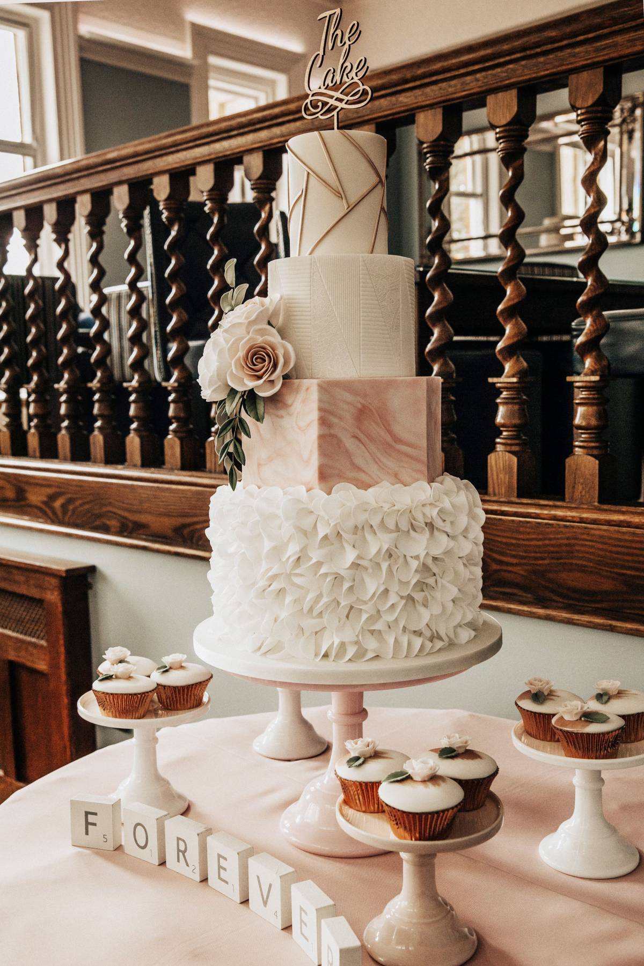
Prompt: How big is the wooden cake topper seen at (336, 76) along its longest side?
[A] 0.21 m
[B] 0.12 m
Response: B

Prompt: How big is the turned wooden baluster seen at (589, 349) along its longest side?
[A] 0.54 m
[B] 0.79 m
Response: A

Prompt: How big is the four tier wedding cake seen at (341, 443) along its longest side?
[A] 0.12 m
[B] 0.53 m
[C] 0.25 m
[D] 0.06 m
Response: B

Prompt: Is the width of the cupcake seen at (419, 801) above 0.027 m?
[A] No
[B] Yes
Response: B

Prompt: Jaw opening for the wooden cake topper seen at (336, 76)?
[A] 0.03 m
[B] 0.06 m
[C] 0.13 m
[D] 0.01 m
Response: B

